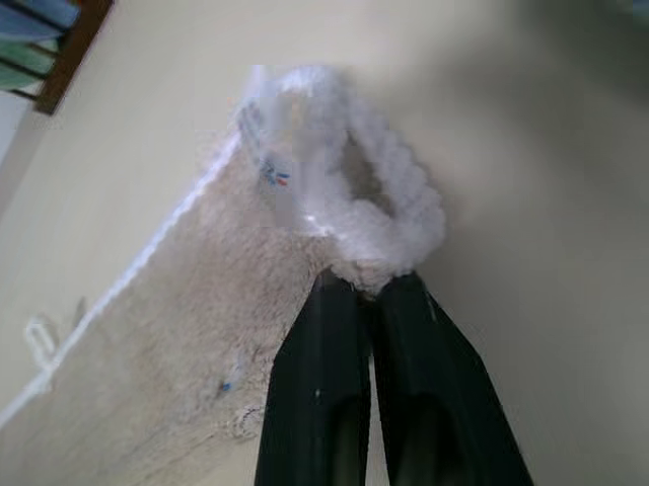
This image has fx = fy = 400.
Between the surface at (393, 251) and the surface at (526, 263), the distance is 3 cm.
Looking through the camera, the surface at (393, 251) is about 8 cm away.
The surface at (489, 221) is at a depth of 8 cm.
